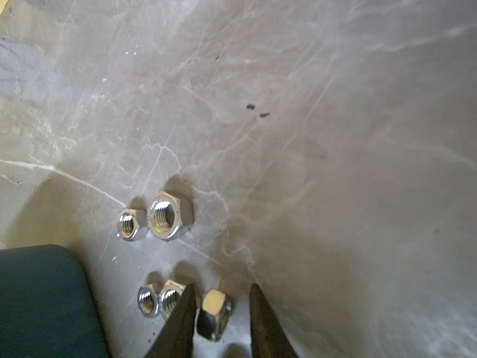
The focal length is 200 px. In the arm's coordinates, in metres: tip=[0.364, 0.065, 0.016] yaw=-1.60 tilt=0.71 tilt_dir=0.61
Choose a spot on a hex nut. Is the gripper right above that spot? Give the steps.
Hex nut: pixel (216, 312)
Spot straight below the gripper: (220, 294)
Offset right in the image ~ 0.001 m
Offset up in the image ~ -0.004 m
Image right, in the arm's axes = (cos(yaw), sin(yaw)) = (cos(-1.60), sin(-1.60)) = (-0.029, -1.000)
Image up, in the arm's axes = (-sin(yaw), cos(yaw)) = (1.000, -0.029)
Move = offset right * image right + offset up * image up = 0.001 * (-0.029, -1.000) + (-0.004) * (1.000, -0.029) = (-0.004, -0.001) m
Target = tip + move = (0.364, 0.065) + (-0.004, -0.001) = (0.360, 0.064) m
Length of the move = sqrt((-0.004)**2 + (-0.001)**2) = 0.004 m
Lined up (within 0.02 m)? 0.004 < 0.02, so yes
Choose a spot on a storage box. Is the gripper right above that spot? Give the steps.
Storage box: pixel (19, 294)
Spot straight below the gripper: (220, 294)
Offset right in the image ~ -0.113 m
Offset up in the image ~ -0.009 m
Image right, in the arm's axes = (cos(yaw), sin(yaw)) = (cos(-1.60), sin(-1.60)) = (-0.029, -1.000)
Image up, in the arm's axes = (-sin(yaw), cos(yaw)) = (1.000, -0.029)
Move = offset right * image right + offset up * image up = -0.113 * (-0.029, -1.000) + (-0.009) * (1.000, -0.029) = (-0.006, 0.113) m
Target = tip + move = (0.364, 0.065) + (-0.006, 0.113) = (0.358, 0.178) m
Length of the move = sqrt((-0.006)**2 + 0.113**2) = 0.113 m
Lined up (within 0.02 m)? 0.113 >= 0.02, so no
